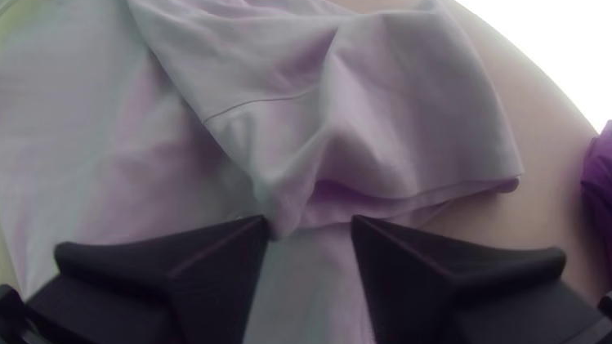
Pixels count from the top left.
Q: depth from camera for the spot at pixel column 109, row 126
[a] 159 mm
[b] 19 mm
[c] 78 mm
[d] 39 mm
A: a
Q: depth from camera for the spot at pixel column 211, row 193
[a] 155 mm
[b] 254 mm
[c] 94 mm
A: a
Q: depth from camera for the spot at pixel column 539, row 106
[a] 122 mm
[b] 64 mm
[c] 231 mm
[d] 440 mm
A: c
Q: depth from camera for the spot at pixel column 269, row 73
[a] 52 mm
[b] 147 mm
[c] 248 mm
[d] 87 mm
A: b
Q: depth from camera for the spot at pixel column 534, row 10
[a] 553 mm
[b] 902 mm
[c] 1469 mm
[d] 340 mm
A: d
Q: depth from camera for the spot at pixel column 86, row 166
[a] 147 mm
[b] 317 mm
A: a
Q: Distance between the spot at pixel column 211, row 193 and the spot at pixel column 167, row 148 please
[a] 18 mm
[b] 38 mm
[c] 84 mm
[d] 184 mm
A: b
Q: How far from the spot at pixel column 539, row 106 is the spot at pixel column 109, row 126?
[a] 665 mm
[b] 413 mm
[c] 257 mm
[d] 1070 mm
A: b
